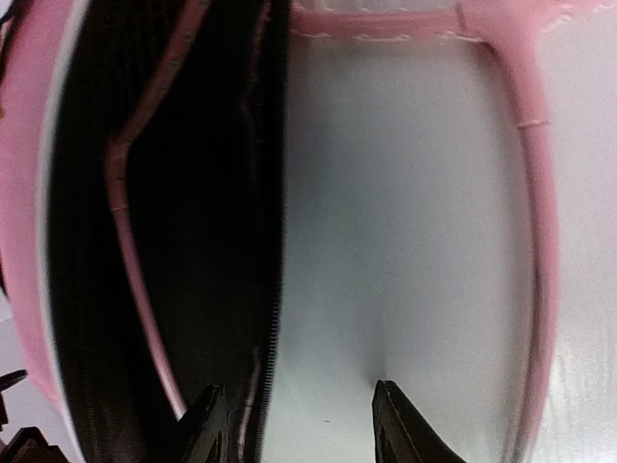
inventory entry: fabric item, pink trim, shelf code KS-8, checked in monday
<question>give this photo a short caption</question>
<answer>close-up of pink trim on black and white</answer>
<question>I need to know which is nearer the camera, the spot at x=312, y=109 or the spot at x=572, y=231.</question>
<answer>spot at x=572, y=231</answer>
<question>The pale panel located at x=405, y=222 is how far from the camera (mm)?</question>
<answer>84</answer>
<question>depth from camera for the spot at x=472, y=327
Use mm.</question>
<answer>79</answer>
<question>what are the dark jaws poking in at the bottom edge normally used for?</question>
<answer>they're used for gripping and picking things up.</answer>
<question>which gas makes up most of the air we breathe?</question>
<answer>nitrogen</answer>
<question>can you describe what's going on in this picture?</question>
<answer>it's a blurry close-up of a smooth pale surface with raised pink strips running across it. on the left there's a black section with pink edging, and dark gripper tips show along the bottom.</answer>
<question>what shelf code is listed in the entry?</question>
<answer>KS-8</answer>
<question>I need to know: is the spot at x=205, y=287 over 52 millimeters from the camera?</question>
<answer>Yes</answer>
